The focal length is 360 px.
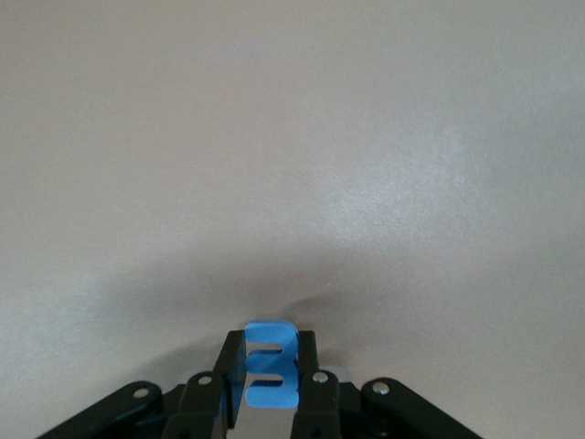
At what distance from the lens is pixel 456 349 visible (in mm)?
172

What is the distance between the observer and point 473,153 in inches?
6.95

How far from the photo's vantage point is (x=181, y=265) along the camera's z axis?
18.5cm

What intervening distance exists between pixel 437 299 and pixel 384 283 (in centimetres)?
2.7

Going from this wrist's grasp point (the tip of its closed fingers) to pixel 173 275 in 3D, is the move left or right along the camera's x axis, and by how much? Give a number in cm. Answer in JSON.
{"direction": "left", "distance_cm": 5.3}

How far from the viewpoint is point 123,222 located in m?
0.19

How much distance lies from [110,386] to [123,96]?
15.6cm

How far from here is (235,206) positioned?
0.18 m

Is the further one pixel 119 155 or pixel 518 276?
pixel 119 155

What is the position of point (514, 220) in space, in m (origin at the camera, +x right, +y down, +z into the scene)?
(0.108, 0.000, 0.173)

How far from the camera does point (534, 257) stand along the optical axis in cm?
17.1

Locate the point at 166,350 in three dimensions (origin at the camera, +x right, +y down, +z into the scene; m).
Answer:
(-0.066, 0.068, 0.183)

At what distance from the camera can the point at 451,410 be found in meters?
0.17

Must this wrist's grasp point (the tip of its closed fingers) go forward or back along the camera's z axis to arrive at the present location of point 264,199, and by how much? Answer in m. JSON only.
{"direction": "forward", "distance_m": 0.020}

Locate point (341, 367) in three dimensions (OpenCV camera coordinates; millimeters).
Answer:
(23, 73, 175)

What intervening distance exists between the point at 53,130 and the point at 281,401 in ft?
0.61

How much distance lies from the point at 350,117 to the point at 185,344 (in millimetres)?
145

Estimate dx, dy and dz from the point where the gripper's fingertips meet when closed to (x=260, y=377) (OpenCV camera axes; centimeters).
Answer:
(-0.5, 1.6, 0.8)

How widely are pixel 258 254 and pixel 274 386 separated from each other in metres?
0.06

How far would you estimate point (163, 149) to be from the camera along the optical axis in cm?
19.0

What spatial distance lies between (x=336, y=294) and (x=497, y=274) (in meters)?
0.08

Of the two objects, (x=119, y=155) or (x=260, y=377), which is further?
(x=119, y=155)

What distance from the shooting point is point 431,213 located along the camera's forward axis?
0.579ft

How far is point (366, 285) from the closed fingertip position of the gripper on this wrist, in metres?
0.06
